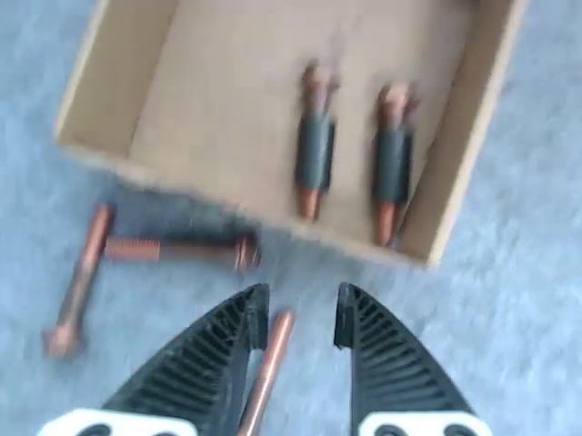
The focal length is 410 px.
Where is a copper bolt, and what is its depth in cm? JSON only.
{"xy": [61, 340], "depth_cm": 19.3}
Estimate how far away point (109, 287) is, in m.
0.21
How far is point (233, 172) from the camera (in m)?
0.20
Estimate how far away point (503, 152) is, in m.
0.20
